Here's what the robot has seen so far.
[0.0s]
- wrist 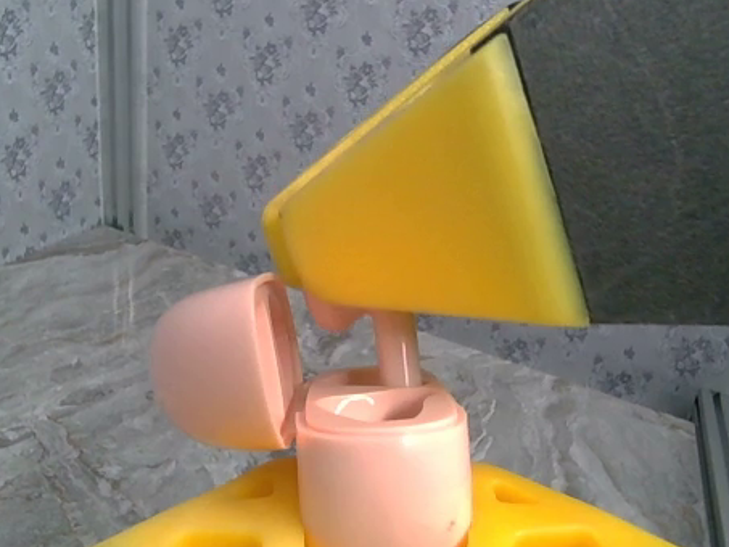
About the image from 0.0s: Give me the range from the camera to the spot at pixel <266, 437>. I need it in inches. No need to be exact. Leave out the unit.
3
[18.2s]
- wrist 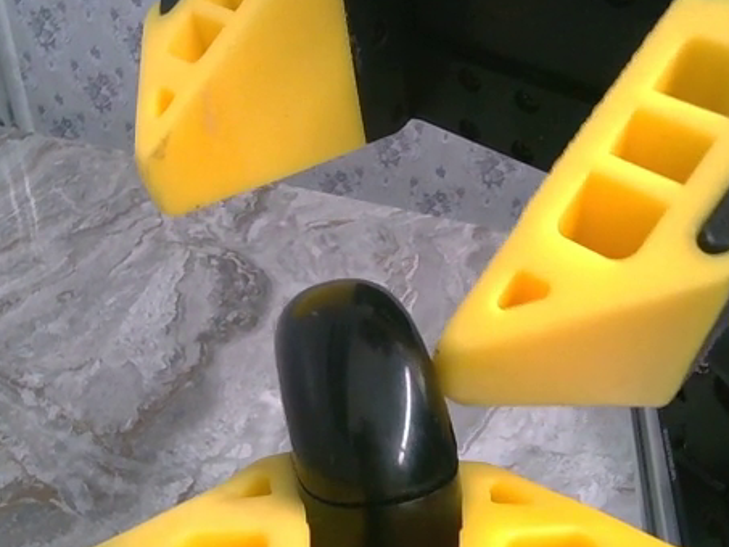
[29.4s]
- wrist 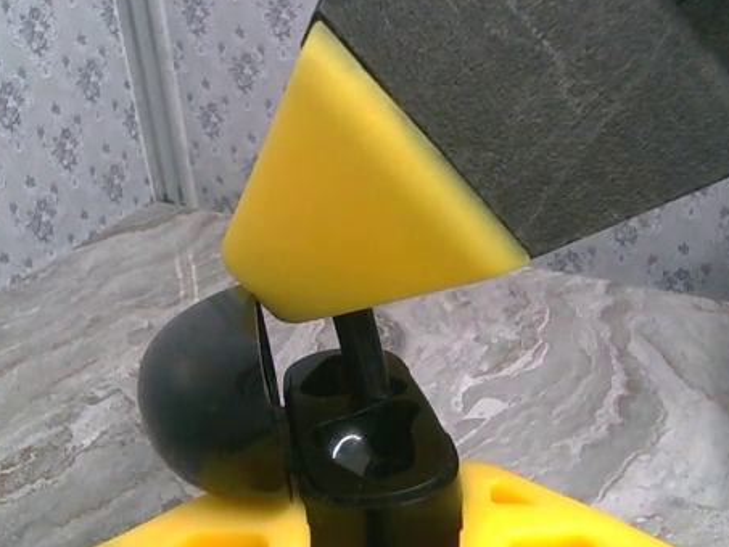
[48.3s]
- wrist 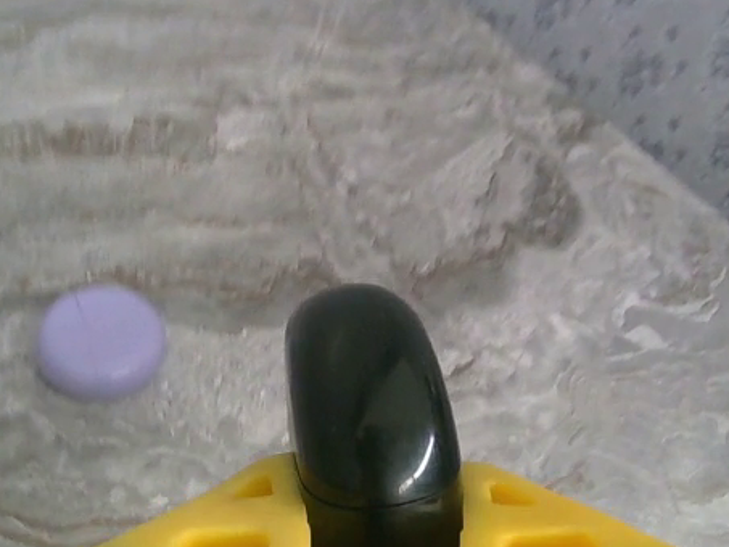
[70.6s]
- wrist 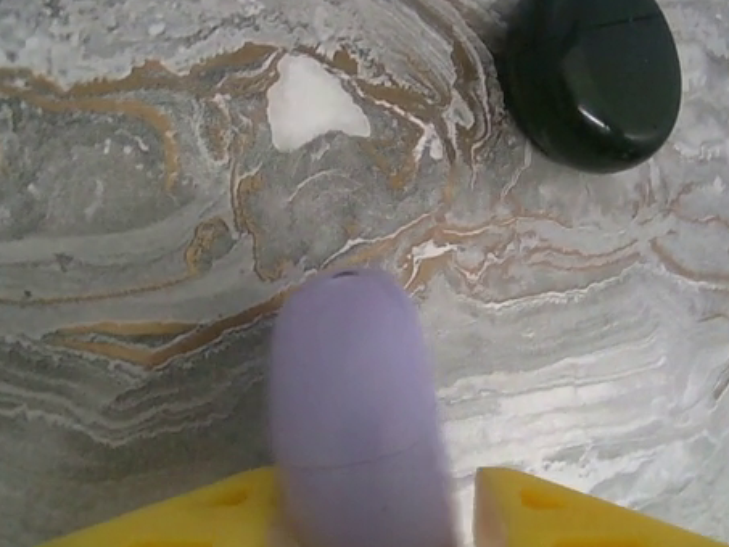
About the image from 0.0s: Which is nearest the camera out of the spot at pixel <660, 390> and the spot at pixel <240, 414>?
spot at pixel <240, 414>
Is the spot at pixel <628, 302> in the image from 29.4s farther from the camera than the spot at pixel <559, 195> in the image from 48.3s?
yes
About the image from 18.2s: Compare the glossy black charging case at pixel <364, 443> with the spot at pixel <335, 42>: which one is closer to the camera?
glossy black charging case at pixel <364, 443>
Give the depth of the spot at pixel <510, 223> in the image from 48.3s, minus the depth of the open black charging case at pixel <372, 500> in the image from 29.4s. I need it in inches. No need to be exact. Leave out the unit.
14
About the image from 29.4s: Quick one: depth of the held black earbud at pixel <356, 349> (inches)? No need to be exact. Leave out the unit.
3
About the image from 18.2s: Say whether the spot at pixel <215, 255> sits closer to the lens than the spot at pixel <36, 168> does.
yes
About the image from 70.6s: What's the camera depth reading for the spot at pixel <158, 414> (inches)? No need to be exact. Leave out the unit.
4
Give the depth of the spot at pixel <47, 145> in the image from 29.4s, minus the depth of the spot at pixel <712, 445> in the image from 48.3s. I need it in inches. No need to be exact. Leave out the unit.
13
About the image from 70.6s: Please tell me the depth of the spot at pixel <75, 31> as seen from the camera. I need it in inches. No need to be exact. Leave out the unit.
4
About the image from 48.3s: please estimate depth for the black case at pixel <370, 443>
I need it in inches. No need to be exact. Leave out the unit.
3
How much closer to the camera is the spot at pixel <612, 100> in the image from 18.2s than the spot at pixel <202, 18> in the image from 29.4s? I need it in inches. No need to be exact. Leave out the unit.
27
